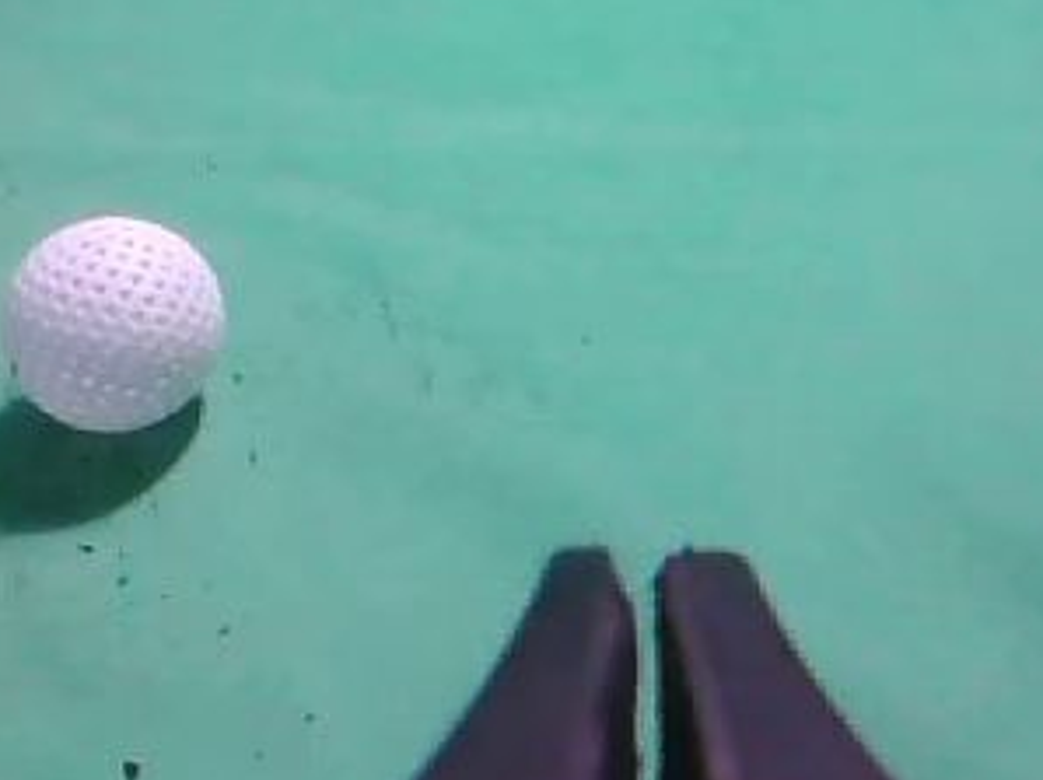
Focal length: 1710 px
In photo terms, if a rope tied to the ball is pulled leftwards, does the ball move toward the centre or away from the centre? Answer: away from the centre
Would the horizontal pixel coordinate of the centre be larger than that of the ball? Answer: yes
